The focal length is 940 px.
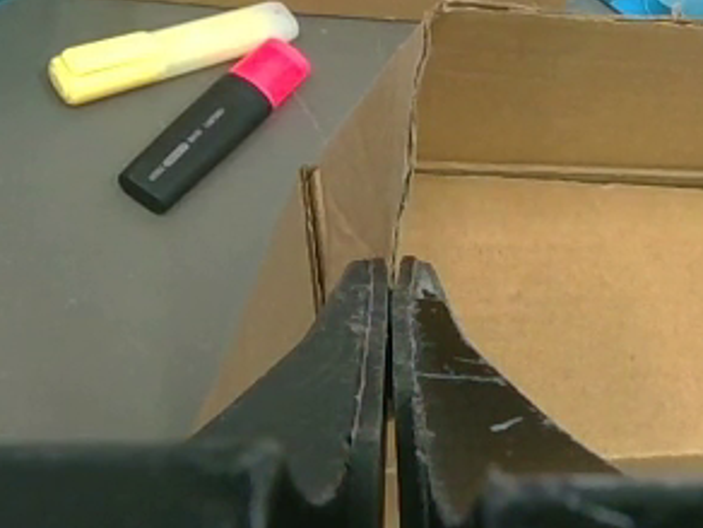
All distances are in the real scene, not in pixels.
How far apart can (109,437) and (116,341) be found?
3.6cm

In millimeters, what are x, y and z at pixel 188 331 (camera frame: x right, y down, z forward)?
(-60, 24, 355)

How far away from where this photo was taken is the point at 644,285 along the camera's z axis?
18.5 cm

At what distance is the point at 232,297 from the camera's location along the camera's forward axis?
1.205 feet

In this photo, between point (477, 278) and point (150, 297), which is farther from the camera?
point (150, 297)

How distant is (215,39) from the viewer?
1.378 ft

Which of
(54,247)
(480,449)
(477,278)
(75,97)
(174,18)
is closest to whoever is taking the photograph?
(480,449)

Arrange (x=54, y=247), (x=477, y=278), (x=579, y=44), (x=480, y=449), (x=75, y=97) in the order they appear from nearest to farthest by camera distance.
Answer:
(x=480, y=449), (x=579, y=44), (x=477, y=278), (x=54, y=247), (x=75, y=97)

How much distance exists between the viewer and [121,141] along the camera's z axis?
1.284 ft

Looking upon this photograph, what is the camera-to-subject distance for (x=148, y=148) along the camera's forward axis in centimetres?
38.0

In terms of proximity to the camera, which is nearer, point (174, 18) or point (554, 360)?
point (554, 360)

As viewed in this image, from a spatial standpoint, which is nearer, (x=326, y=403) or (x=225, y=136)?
(x=326, y=403)

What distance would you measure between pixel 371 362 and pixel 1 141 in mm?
311

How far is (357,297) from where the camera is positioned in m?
0.127

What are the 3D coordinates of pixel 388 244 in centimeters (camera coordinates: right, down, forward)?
(0.6, -0.3, 13.9)

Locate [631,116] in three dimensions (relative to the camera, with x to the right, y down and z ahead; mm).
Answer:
(53, -28, 175)

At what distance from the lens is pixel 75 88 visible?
0.385 meters

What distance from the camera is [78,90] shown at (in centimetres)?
38.6

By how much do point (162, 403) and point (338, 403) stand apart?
257 millimetres

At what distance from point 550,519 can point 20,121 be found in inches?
15.04

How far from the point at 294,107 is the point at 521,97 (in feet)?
0.899

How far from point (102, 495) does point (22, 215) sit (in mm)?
346

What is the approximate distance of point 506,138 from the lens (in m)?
0.179
